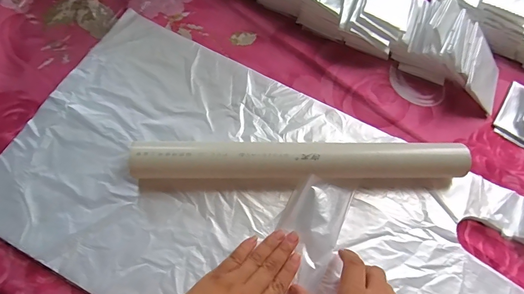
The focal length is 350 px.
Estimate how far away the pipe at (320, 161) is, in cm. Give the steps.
Opposite edges: (128, 159), (471, 159)
Real size ≈ 36.8 cm
Apparent size = 471 − 128 = 343 px
Depth = focal length × real size ÷ apparent size = 350 × 36.8 ÷ 343 = 37.6 cm
